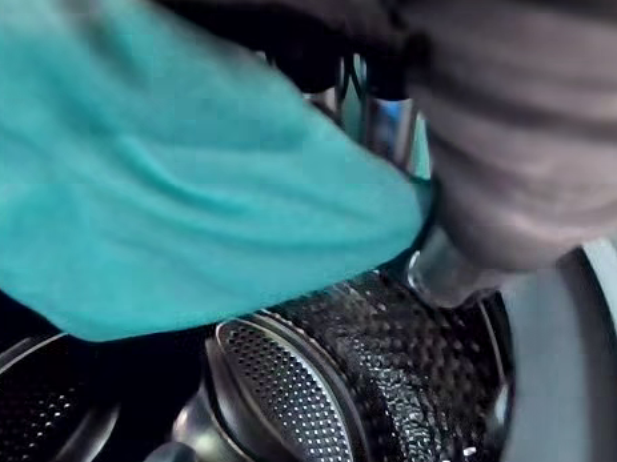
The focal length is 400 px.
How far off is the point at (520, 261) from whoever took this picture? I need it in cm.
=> Close to 7.5 cm.
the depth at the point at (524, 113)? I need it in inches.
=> 2.3 in or so.
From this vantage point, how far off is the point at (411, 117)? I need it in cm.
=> It's roughly 8.7 cm from the lens.
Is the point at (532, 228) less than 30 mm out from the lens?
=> No
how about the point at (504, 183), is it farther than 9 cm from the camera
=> No
